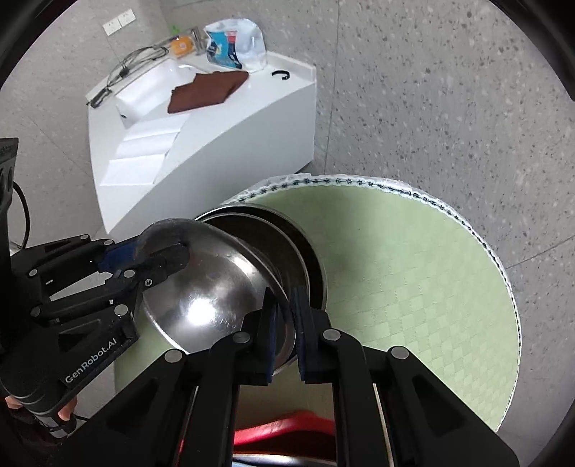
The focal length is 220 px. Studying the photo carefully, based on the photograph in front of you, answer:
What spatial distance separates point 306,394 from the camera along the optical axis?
0.596ft

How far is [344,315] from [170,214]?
43.8 cm

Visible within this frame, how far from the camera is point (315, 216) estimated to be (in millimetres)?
244

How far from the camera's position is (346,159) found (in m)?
0.615

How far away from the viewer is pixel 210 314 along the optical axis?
146mm

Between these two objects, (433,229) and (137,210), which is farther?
(137,210)

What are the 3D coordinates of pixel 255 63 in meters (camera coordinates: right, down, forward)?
(-0.078, -0.481, 0.471)

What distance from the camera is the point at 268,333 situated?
7.8cm

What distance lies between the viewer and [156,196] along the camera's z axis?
40.4 cm

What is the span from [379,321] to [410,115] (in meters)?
0.381

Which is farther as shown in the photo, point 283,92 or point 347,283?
point 283,92

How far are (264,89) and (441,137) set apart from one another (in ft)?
1.356

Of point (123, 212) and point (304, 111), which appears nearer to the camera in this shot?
point (123, 212)

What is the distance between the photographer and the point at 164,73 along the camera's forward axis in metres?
0.623

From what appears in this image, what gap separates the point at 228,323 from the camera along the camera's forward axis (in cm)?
14.7

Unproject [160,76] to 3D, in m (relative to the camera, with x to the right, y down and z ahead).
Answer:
(-0.505, -0.655, 0.619)

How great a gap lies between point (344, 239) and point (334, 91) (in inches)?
16.47

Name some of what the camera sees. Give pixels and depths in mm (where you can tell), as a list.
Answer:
- red chair (284, 431)
- green checked tablecloth (413, 273): 207 mm
